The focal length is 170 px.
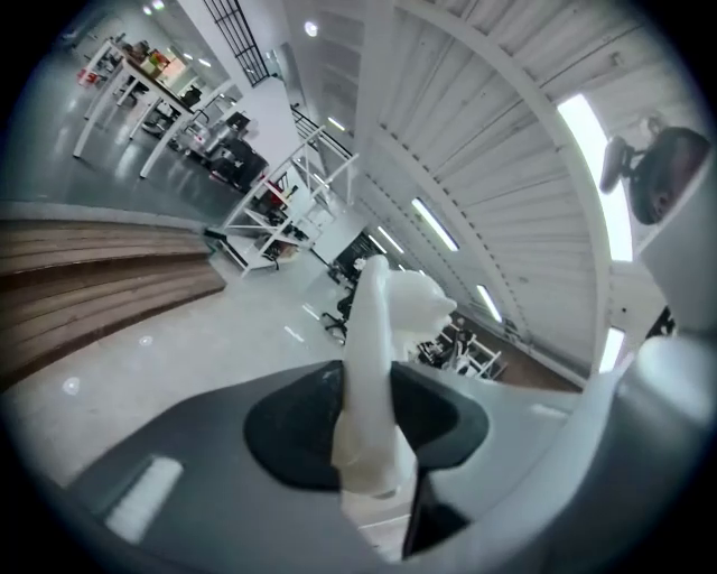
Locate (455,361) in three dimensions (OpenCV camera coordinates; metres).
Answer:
(0.653, 0.536, 0.982)

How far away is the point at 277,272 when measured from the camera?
2.604m

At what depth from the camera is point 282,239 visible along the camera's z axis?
187.3 cm

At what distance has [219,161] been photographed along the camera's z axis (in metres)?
2.384

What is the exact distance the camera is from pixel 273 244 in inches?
93.70

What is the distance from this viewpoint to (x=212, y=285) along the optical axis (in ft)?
3.619

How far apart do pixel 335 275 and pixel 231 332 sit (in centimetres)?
455.9

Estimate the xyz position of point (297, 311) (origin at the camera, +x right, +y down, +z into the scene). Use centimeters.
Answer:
(-82.1, 39.9, 220.5)

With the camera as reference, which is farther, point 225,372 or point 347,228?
point 347,228

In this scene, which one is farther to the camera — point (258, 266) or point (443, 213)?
point (443, 213)

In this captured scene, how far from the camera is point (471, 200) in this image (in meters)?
1.922

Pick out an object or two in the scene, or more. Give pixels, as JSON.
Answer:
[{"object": "soap dish", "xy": [376, 370]}]

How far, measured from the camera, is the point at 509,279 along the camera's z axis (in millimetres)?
2400

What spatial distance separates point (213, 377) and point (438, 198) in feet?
10.162

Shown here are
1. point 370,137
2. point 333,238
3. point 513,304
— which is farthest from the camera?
point 333,238

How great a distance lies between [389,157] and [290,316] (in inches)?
118.47

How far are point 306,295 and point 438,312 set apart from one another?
2967 millimetres

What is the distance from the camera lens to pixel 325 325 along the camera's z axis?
254.9 cm
